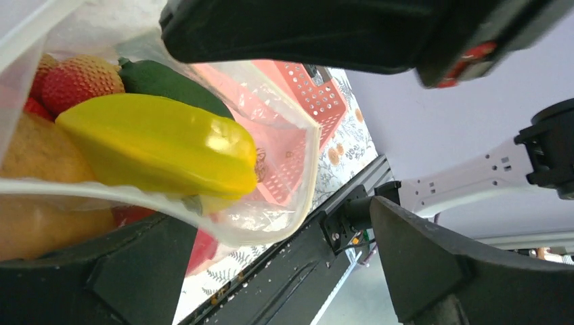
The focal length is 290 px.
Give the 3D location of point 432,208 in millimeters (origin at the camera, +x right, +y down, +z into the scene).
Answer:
(214, 65, 431)

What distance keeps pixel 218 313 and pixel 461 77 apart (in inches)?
13.49

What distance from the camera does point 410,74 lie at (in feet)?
2.400

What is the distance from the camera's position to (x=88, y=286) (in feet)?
0.218

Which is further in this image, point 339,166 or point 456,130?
point 456,130

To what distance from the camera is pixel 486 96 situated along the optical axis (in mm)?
666

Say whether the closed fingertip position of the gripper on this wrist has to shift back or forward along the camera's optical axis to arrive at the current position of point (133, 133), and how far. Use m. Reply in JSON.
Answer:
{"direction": "back", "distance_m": 0.038}

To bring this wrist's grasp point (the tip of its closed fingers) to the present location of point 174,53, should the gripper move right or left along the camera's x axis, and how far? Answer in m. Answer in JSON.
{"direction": "left", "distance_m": 0.034}

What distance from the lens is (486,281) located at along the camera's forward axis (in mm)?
62

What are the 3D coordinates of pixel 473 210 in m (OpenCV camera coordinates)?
(0.483, 0.119, 0.753)

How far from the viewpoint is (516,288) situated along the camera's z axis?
0.054 meters

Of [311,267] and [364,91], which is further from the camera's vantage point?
[364,91]

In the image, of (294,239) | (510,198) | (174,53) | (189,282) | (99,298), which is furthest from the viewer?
(510,198)

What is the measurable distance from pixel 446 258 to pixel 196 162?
0.093 m

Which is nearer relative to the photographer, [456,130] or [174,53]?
[174,53]

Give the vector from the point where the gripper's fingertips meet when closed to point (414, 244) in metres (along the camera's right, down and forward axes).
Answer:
(0.045, 0.008, -0.051)

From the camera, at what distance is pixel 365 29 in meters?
0.089

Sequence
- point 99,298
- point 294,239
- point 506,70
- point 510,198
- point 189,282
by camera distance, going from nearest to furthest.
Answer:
point 99,298
point 189,282
point 294,239
point 506,70
point 510,198

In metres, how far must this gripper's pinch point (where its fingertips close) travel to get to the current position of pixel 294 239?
0.328

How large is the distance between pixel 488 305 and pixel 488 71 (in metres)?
0.067

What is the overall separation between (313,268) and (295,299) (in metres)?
0.063

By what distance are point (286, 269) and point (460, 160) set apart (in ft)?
1.868

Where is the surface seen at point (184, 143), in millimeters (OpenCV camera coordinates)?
(-42, -9, 117)

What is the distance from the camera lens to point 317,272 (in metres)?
0.477

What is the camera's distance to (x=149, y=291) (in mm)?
96

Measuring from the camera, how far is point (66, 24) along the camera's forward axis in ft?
0.964

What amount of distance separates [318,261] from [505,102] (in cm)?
56.0
